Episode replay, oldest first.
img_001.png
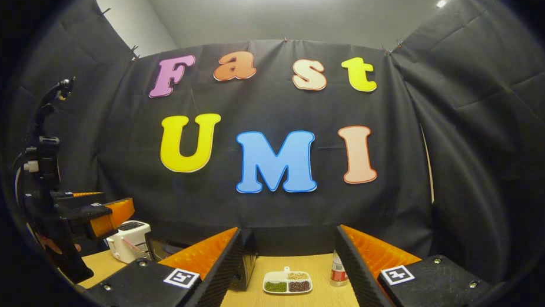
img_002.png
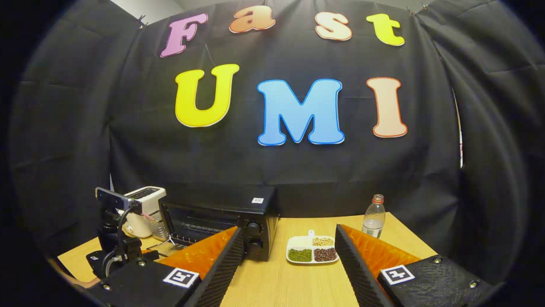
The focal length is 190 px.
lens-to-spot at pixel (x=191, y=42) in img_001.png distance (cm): 217.9
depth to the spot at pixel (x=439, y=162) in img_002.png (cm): 61.8
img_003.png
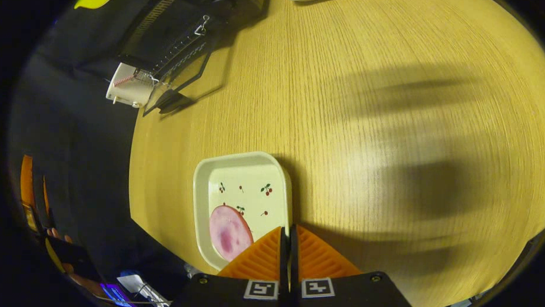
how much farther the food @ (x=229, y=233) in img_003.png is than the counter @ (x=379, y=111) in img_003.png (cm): 5.7
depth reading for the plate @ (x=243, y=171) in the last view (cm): 19.4
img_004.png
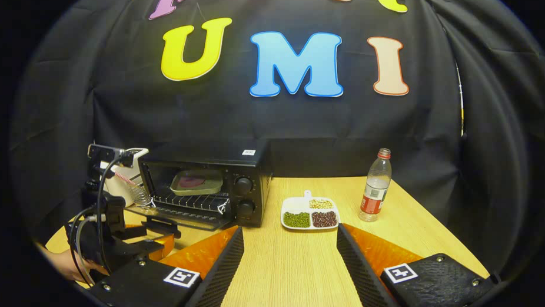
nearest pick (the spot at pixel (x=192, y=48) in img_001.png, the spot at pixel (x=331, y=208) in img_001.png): spot at pixel (x=331, y=208) in img_001.png
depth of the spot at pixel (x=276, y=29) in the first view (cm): 204.2
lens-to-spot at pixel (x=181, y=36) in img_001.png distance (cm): 200.4
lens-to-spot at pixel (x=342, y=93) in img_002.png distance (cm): 68.3
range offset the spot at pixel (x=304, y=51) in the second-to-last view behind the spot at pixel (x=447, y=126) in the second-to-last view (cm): 8.9
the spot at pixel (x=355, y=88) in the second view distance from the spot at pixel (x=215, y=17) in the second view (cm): 85.7
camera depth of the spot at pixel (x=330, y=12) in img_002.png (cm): 67.8
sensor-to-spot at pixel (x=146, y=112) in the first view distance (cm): 85.5
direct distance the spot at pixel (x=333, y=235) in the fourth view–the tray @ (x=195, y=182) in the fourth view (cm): 43.3
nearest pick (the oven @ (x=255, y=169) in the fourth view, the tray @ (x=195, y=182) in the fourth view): oven
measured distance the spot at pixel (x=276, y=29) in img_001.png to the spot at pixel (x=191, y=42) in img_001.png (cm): 128.2
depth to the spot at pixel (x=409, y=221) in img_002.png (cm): 65.1
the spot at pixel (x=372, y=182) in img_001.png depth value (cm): 76.5
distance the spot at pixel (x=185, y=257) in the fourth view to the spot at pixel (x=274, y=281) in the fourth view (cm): 29.8
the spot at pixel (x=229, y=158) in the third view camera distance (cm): 18.6
